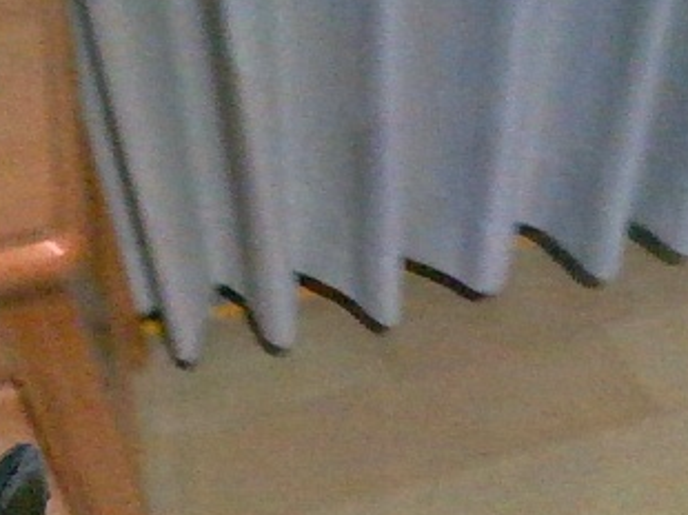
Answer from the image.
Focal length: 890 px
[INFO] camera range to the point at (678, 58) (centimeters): 93.4
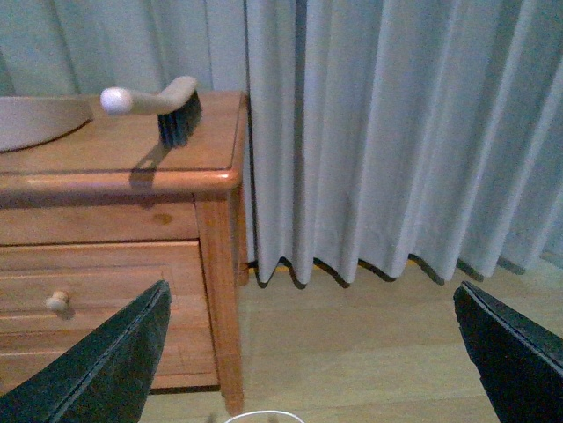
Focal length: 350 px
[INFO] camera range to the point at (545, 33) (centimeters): 67.1
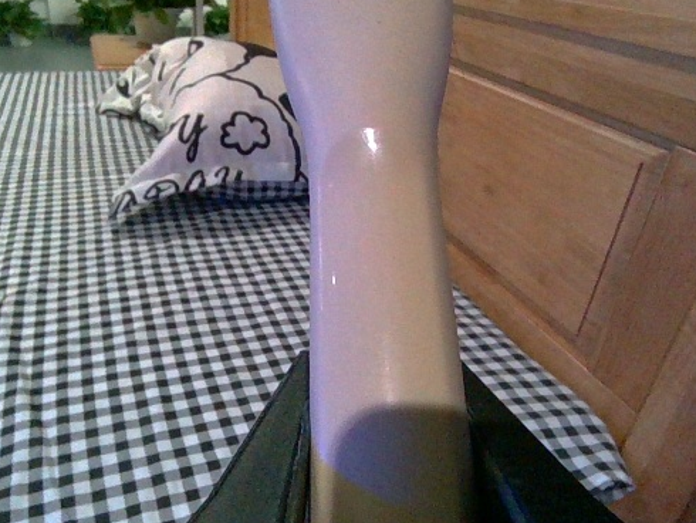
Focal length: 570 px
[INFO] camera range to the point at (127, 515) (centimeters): 39.9
